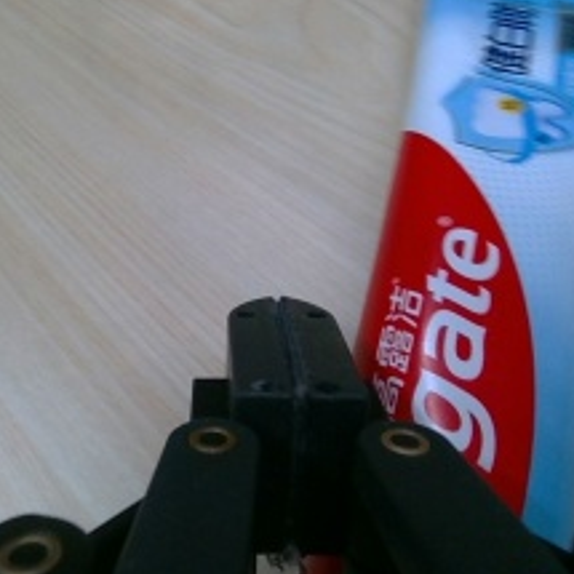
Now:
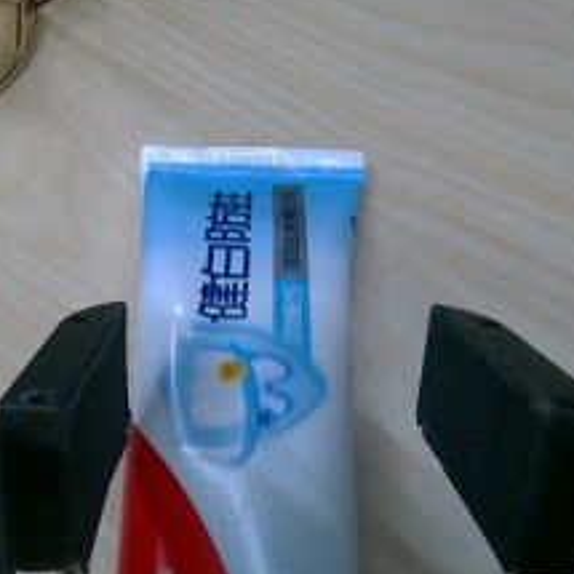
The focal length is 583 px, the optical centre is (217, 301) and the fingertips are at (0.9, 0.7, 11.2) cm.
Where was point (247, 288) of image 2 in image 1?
[529, 55]
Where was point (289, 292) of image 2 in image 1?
[570, 63]
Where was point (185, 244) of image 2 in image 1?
[470, 19]
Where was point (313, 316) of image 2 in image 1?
out of view
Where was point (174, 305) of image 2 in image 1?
[459, 53]
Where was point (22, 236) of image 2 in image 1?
[263, 54]
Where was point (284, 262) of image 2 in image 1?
[566, 43]
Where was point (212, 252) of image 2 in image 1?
[497, 27]
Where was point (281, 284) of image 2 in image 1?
[563, 57]
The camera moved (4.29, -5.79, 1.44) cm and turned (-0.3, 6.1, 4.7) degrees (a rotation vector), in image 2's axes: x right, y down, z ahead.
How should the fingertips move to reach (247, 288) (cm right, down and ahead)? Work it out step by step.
Match in image 1: (529, 55)
Lens distortion: small
Without the rotation = (529, 55) rotated by (0.3, -6.1, -4.7) degrees = (434, 42)
Parallax in y = 42 - 288 = -246 px
Pixels from centre = 42 - 301 = -259 px
Depth = (focal length * move down - pixels from centre * move ahead) / parallax = (583 * (-5.79) - (-259) * 1.44) / (-246) = (-3375.57 - (-372.96)) / (-246) = -3002.61 / (-246) = 12.2 cm
Right of the camera = (x - centre x) * depth / focal length = (247 - 217) * 12.2 / 583 = 0.6 cm
Down from the camera = (y - centre y) * depth / focal length = (288 - 301) * 12.2 / 583 = -0.3 cm
Offset = (right, down, depth) - fingertips = (0.6, -0.3, 12.2) - (0.9, 0.7, 11.2) = (-0.3, -1.0, 1.0) cm
Would the fingertips close on that exact spot? maybe
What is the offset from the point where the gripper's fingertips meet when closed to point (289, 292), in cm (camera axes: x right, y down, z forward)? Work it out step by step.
Match in image 1: (570, 63)
Lens distortion: small
Without the rotation = (570, 63) rotated by (0.3, -6.1, -4.7) degrees = (472, 48)
Parallax in y = 48 - 292 = -244 px
Pixels from centre = 48 - 301 = -253 px
Depth = (focal length * move down - pixels from centre * move ahead) / parallax = (583 * (-5.79) - (-253) * 1.44) / (-244) = (-3375.57 - (-364.32)) / (-244) = -3011.25 / (-244) = 12.3 cm
Right of the camera = (x - centre x) * depth / focal length = (289 - 217) * 12.3 / 583 = 1.5 cm
Down from the camera = (y - centre y) * depth / focal length = (292 - 301) * 12.3 / 583 = -0.2 cm
Offset = (right, down, depth) - fingertips = (1.5, -0.2, 12.3) - (0.9, 0.7, 11.2) = (0.6, -0.9, 1.1) cm
Would the fingertips close on that exact spot? maybe
